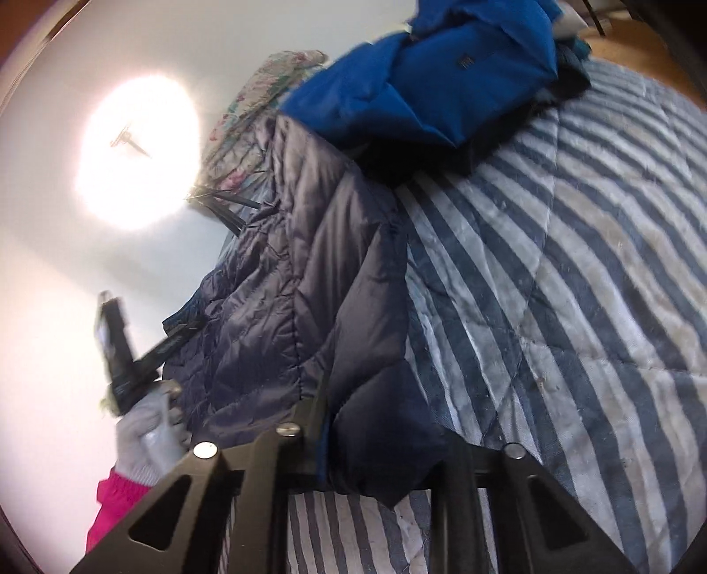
How far does the point at column 445, row 144 lie from the point of view of this shot (inches)? -> 5.9 inches.
Need to know the nearer one: the point at column 164, row 143 or the point at column 448, row 458. -> The point at column 448, row 458.
How far away from the viewer does the point at column 441, row 232 sit (inches)? -> 6.7 inches.
What's the camera depth reading for the point at column 455, row 177 (inches)? -> 7.2 inches.
I need to know: is the point at column 561, row 378 nearer the camera than the point at column 500, row 473 is? -> Nope.
